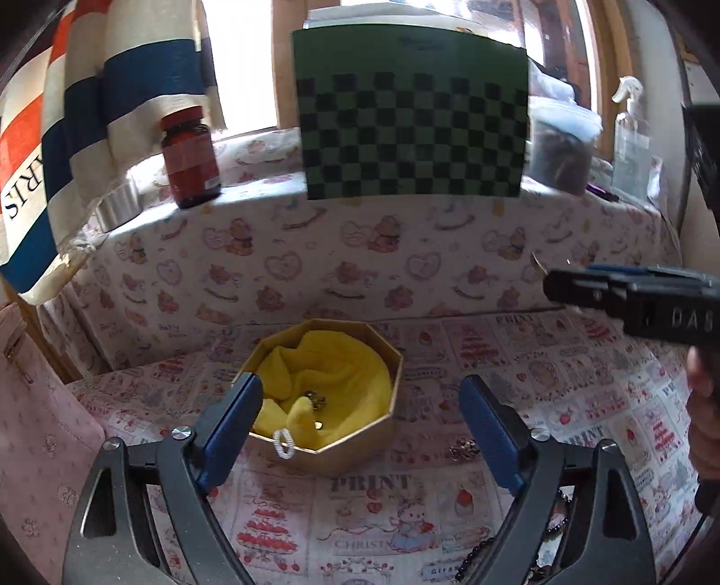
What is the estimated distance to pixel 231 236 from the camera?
0.233 metres

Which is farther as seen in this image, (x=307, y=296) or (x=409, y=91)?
(x=307, y=296)

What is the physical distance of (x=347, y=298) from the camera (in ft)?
0.916

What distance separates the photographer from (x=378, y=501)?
142mm

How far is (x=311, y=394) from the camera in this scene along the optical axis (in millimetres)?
206

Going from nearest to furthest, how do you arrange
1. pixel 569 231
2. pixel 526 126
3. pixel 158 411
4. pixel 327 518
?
pixel 327 518 → pixel 526 126 → pixel 158 411 → pixel 569 231

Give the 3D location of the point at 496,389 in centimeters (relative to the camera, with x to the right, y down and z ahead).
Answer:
(11.8, 7.6, 20.8)

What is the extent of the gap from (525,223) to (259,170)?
300mm

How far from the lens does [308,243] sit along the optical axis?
0.240 meters

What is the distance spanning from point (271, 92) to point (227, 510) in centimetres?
47.0

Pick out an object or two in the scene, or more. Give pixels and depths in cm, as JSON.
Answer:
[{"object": "red-brown jar", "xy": [189, 158], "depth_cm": 20.3}]

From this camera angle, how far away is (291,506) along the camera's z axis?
5.47 inches

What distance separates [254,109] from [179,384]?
14.89 inches

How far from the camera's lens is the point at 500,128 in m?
0.157

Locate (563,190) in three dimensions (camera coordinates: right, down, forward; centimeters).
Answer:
(23.1, -12.5, 23.1)

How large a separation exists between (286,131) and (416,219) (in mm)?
208

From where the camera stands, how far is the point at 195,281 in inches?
10.13

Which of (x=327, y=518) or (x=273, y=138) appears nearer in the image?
(x=327, y=518)
